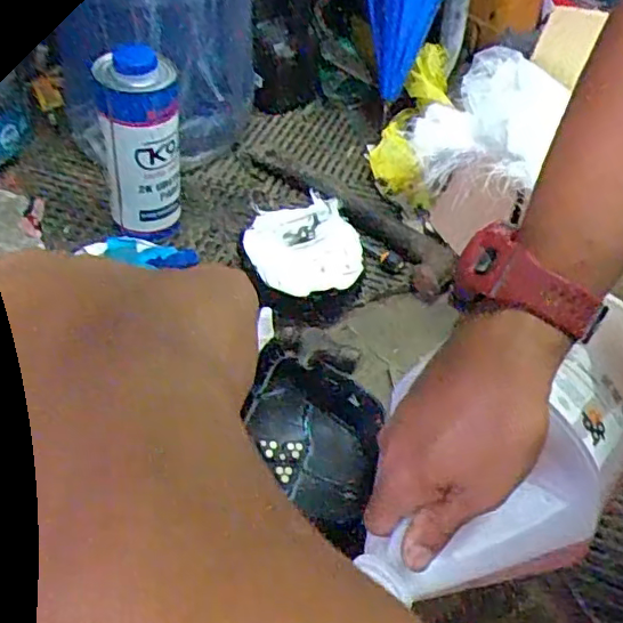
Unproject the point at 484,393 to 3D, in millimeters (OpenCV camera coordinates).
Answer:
(83, 39, 313)

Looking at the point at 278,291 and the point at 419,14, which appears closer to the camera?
the point at 278,291

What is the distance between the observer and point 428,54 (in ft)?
3.055

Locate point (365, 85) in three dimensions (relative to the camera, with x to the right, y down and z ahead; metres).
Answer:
(0.083, -0.348, 1.001)

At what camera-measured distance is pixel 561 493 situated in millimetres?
390

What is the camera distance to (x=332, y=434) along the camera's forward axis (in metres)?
0.608

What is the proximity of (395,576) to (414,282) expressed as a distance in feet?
1.452

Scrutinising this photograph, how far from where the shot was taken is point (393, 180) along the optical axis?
2.826 feet

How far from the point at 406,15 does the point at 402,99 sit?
0.126 meters

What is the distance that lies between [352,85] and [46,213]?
490 mm

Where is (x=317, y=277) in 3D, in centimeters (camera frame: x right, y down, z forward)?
(0.7, -3.6, 69.1)

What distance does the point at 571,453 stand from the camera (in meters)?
0.392

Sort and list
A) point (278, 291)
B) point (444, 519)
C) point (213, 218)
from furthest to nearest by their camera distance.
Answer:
point (213, 218) > point (278, 291) > point (444, 519)

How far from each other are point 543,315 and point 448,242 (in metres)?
0.476

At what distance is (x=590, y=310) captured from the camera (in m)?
0.307

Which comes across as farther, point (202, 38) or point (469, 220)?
point (202, 38)

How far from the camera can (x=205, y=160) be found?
2.863 ft

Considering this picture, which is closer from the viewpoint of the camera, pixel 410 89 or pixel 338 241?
pixel 338 241

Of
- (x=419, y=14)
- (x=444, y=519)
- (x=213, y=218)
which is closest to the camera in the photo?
(x=444, y=519)

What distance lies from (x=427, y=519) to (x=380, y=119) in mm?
756

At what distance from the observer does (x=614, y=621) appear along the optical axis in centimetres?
52.4

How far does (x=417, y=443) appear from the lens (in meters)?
0.331

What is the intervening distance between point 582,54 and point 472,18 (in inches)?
12.95
